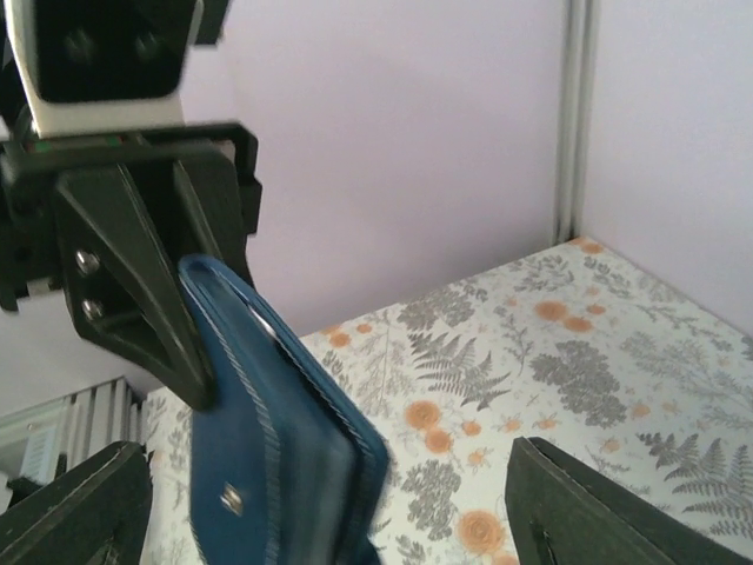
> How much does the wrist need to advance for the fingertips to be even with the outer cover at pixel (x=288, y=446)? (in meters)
0.012m
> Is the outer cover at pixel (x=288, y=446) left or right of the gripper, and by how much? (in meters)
left: 0.010m
